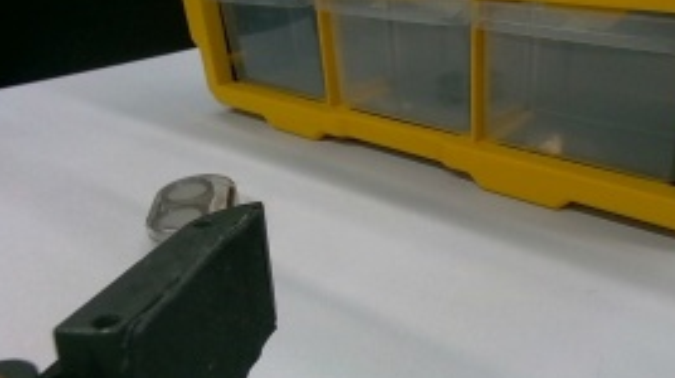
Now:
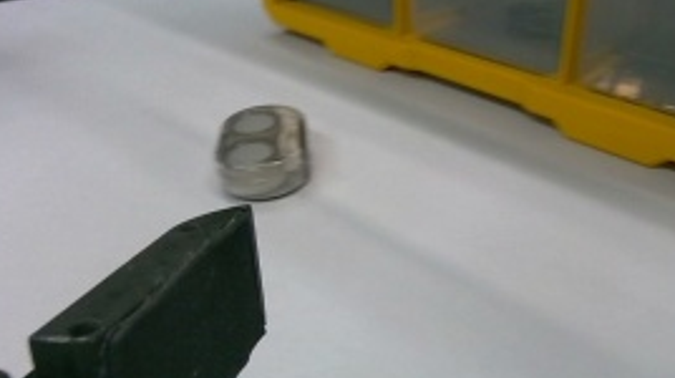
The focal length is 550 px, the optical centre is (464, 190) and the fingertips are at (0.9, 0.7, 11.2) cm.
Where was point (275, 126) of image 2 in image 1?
[206, 193]
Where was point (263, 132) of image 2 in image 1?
[195, 198]
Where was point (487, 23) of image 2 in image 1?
[416, 93]
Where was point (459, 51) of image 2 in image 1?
[384, 117]
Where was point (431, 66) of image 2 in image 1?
[361, 133]
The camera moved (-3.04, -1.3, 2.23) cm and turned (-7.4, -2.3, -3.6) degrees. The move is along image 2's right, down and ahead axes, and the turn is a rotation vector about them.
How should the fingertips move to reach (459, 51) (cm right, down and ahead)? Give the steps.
Same point in image 1: (384, 117)
Lens distortion: small
Corrected for the turn = (384, 117) rotated by (7.4, 2.3, 3.6) degrees = (412, 39)
Disparity in x = 412 - 459 = -47 px
Pixels from centre = 412 - 464 = -52 px
Depth = (focal length × move right - pixels from centre × move ahead) / disparity = (550 × (-3.04) - (-52) × 2.23) / (-47) = (-1672 - (-115.96)) / (-47) = -1556.04 / (-47) = 33.1 cm
Right of the camera = (x - centre x) × depth / focal length = (459 - 464) × 33.1 / 550 = -0.3 cm
Down from the camera = (y - centre y) × depth / focal length = (51 - 190) × 33.1 / 550 = -8.4 cm
From the fingertips = (right, down, depth) - fingertips = (-0.3, -8.4, 33.1) - (0.9, 0.7, 11.2) = (-1.2, -9.1, 21.9) cm
If I closed now, would that point be between the fingertips? no
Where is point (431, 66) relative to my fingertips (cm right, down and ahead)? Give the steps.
Same point in image 1: (361, 133)
Lens distortion: small
Corrected for the turn = (361, 133) rotated by (7.4, 2.3, 3.6) degrees = (388, 55)
Disparity in x = 388 - 431 = -43 px
Pixels from centre = 388 - 464 = -76 px
Depth = (focal length × move right - pixels from centre × move ahead) / disparity = (550 × (-3.04) - (-76) × 2.23) / (-43) = (-1672 - (-169.48)) / (-43) = -1502.52 / (-43) = 34.9 cm
Right of the camera = (x - centre x) × depth / focal length = (431 - 464) × 34.9 / 550 = -2.1 cm
Down from the camera = (y - centre y) × depth / focal length = (66 - 190) × 34.9 / 550 = -7.9 cm
From the fingertips = (right, down, depth) - fingertips = (-2.1, -7.9, 34.9) - (0.9, 0.7, 11.2) = (-3.0, -8.6, 23.7) cm
If I closed now, would that point be between the fingertips? no
